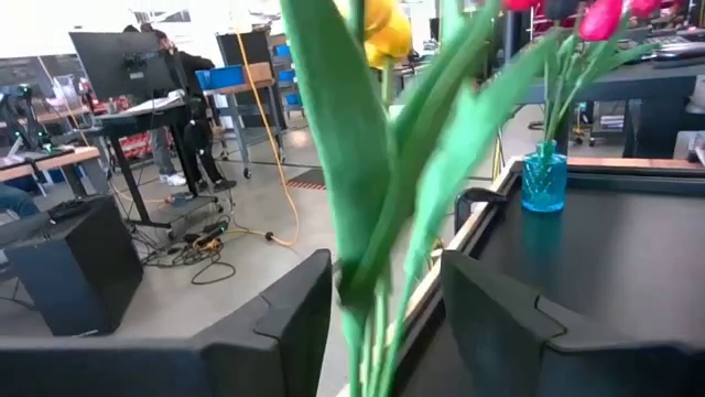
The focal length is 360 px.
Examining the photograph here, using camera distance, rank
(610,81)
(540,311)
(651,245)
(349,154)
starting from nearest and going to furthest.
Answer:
(540,311), (349,154), (651,245), (610,81)

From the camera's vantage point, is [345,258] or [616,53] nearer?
[345,258]

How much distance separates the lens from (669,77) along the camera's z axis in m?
0.783

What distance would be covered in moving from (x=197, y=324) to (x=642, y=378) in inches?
77.73

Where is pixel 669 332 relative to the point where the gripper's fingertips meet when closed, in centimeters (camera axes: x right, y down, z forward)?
(27.6, 10.0, 21.3)

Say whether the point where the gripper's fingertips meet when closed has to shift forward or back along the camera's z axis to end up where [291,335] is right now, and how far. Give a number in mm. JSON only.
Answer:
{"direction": "back", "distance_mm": 49}

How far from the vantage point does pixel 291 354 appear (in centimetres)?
6.1

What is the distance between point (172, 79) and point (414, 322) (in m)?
3.021

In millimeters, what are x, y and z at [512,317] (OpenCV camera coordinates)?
(29, 21, 65)

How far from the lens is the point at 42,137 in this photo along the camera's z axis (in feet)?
7.179

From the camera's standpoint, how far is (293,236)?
247.3cm

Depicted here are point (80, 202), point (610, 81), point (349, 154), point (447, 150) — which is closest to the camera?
point (349, 154)

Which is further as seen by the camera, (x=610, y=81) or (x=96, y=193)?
(x=96, y=193)

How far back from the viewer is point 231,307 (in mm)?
1837

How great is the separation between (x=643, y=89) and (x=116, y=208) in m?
2.462

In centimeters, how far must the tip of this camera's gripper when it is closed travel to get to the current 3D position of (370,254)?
0.6

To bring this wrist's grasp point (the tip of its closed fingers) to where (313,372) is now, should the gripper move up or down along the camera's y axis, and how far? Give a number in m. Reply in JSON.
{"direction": "down", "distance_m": 0.018}

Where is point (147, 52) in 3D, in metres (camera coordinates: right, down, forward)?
(-1.552, -1.110, 2.629)

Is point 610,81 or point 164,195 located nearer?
point 610,81

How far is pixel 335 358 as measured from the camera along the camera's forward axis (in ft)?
4.720

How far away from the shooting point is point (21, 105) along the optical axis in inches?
86.75

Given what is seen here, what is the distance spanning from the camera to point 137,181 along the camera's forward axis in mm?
4021

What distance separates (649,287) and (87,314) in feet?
6.942

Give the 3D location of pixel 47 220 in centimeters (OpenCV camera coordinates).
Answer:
(-152.5, 9.0, 174.8)

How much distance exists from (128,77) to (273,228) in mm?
1475

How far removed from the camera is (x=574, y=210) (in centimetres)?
55.8

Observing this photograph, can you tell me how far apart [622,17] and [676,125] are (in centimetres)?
66.2
